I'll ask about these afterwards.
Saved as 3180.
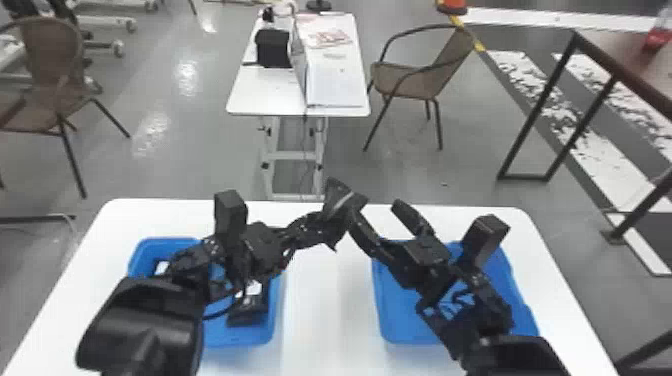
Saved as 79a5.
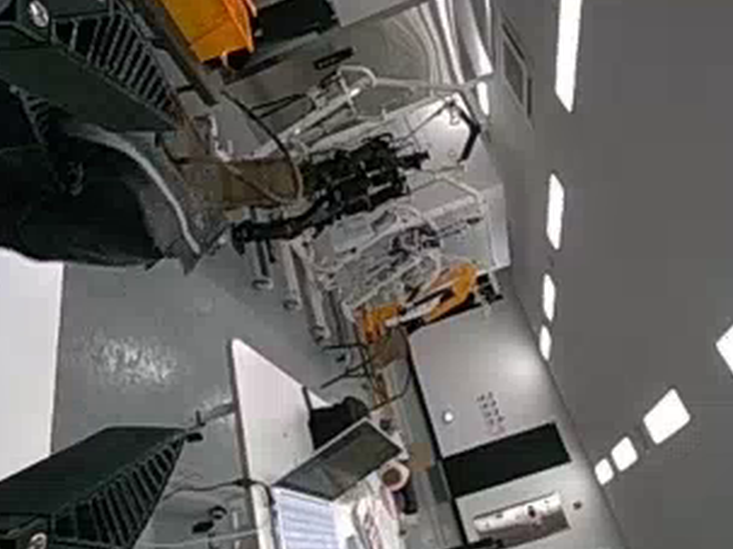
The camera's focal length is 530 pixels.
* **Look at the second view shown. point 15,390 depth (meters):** 0.49
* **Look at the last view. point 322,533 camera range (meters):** 1.21
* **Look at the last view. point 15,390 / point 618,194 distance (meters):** 4.34
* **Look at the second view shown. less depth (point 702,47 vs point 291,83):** point 702,47
